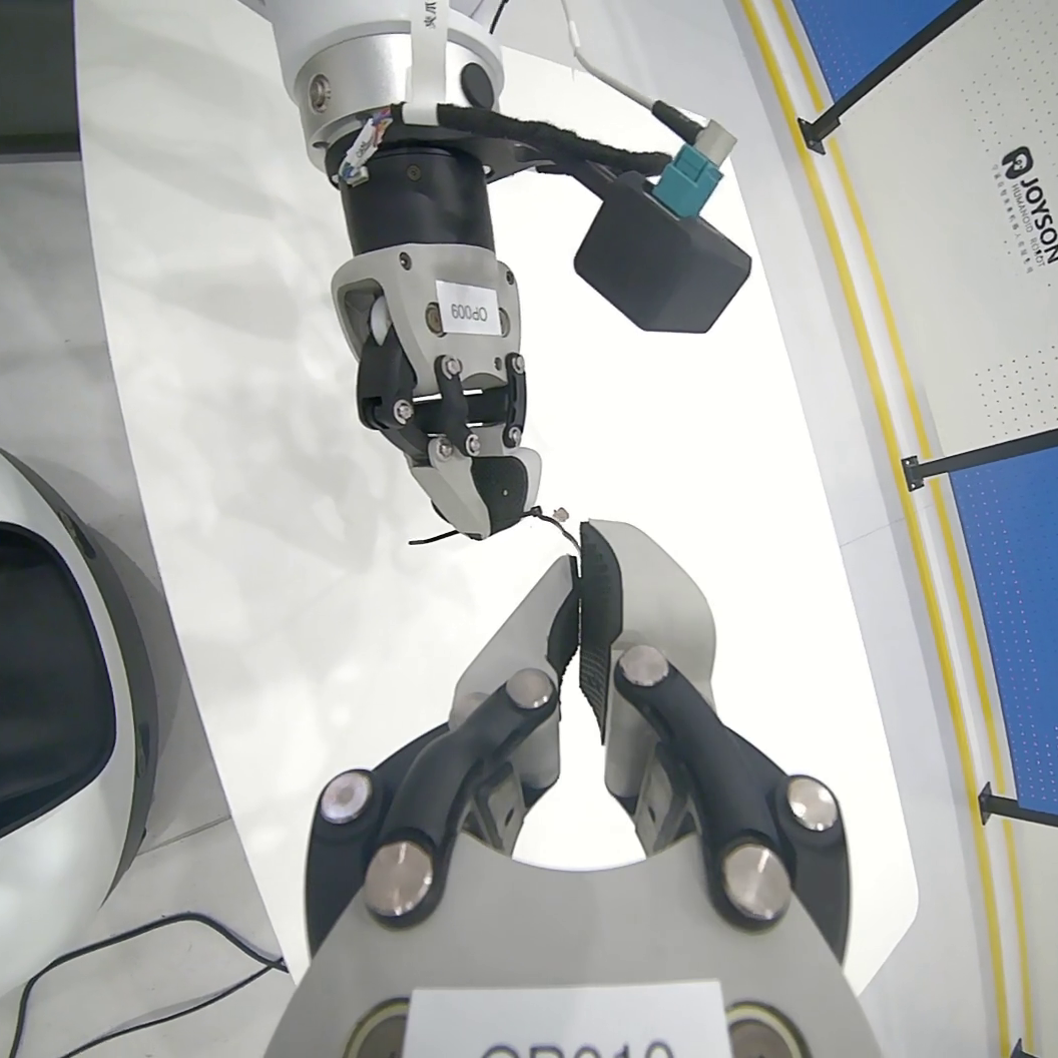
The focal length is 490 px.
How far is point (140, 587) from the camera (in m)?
0.642
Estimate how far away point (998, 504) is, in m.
1.485
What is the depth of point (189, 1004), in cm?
57.2
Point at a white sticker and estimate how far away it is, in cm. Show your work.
Pixel: (678, 1019)
Endpoints: (409, 1019), (725, 1019)
Size in pixels = 725 − 409 = 316 px
True size ≈ 3.2 cm
Depth = focal length × true size / size in pixels = 490 × 3.2 / 316 = 5.0 cm
